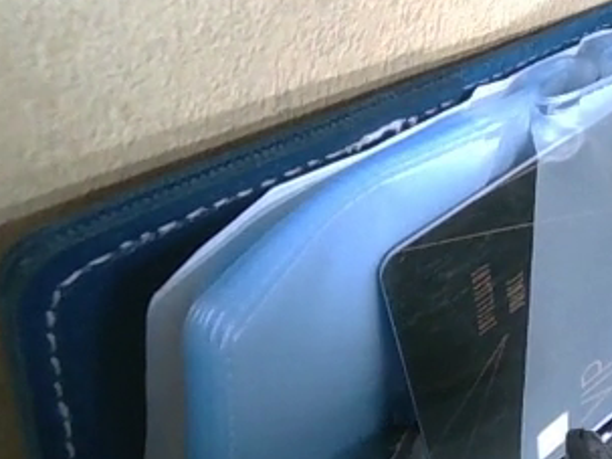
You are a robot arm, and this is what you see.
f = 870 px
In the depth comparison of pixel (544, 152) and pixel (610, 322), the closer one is pixel (544, 152).
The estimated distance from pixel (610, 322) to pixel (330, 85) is 90 millimeters.
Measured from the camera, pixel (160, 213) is 86 millimeters away.
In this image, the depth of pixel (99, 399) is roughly 91 millimeters.
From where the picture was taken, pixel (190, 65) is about 85 millimeters away.
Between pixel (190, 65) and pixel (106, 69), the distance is 8 millimeters.
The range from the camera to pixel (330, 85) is 99 millimeters.
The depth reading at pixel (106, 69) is 80 millimeters.
